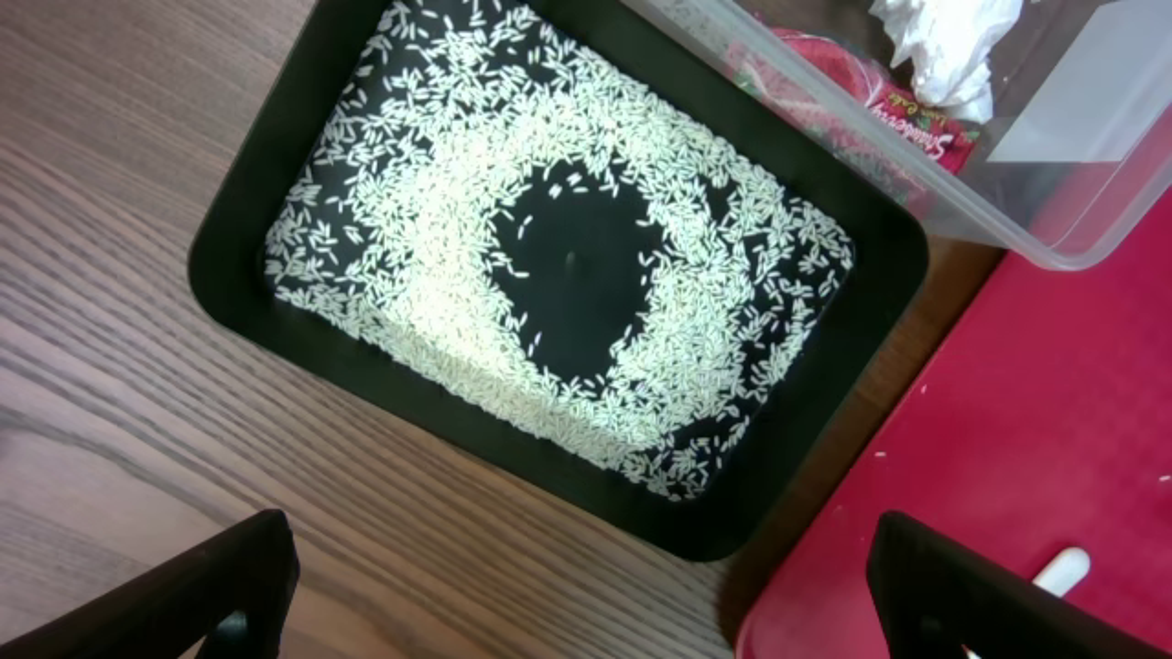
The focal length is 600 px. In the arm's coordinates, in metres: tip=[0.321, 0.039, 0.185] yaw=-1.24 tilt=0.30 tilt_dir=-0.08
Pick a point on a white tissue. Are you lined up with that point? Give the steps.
White tissue: pixel (945, 33)
Where the gripper would land: (536, 327)
Gap right in the picture ≈ 0.171 m
Gap up in the picture ≈ 0.129 m
Picture right, in the arm's axes = (cos(yaw), sin(yaw)) = (cos(-1.24), sin(-1.24)) = (0.325, -0.946)
Picture up, in the arm's axes = (-sin(yaw), cos(yaw)) = (0.946, 0.325)
Move = gap right × picture right + gap up × picture up = 0.171 × (0.325, -0.946) + 0.129 × (0.946, 0.325) = (0.178, -0.120) m
Goal = tip + move = (0.321, 0.039) + (0.178, -0.120) = (0.499, -0.081) m
Length of the move = √(0.178² + (-0.120)²) = 0.215 m
Lined up (within 0.02 m)? 0.215 ≥ 0.02, so no
